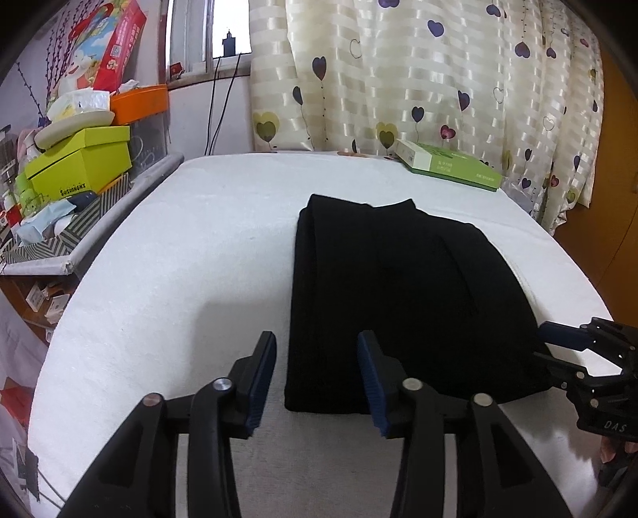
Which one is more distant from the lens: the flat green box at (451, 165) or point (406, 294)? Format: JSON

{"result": "flat green box at (451, 165)"}

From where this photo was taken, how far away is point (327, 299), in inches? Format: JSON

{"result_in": 6.1}

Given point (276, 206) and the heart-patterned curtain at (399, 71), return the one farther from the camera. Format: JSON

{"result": "heart-patterned curtain at (399, 71)"}

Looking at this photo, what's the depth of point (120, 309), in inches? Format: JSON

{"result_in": 6.2}

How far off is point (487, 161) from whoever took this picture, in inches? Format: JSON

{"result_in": 23.1}

